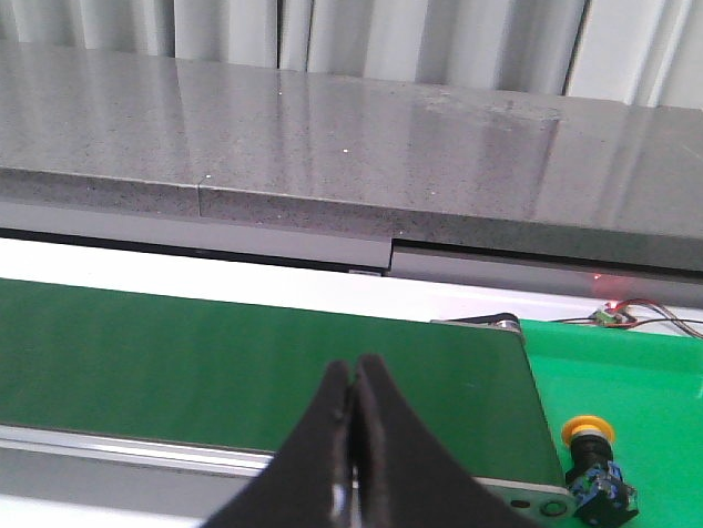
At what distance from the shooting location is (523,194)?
2.122ft

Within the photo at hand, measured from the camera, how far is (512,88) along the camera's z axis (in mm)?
1090

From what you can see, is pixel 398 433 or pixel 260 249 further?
pixel 260 249

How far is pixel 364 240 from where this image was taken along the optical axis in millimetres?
634

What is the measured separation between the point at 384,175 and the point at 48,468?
451 millimetres

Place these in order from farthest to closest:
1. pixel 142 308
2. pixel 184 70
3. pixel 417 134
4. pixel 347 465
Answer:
pixel 184 70 → pixel 417 134 → pixel 142 308 → pixel 347 465

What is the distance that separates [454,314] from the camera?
592 millimetres

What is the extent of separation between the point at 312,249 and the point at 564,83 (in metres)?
0.711

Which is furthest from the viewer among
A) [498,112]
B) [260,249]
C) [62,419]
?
[498,112]

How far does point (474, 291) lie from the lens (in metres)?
0.633

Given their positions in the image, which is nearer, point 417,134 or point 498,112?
point 417,134

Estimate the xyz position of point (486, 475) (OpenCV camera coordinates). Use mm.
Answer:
(83, 130, 338)

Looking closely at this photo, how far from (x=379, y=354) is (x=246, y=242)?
0.285 metres

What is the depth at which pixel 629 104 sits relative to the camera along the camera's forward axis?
3.442 feet

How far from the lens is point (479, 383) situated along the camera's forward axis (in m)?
0.407

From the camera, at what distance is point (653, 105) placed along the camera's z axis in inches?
41.25

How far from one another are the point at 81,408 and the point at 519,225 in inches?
17.62

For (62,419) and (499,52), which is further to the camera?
(499,52)

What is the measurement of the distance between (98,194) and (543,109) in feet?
2.495

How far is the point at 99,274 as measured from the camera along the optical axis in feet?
2.043

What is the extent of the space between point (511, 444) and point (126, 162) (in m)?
0.523

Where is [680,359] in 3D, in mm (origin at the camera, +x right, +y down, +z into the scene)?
(316, 92, 525)

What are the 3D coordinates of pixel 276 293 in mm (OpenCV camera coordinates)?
(-84, 33, 607)
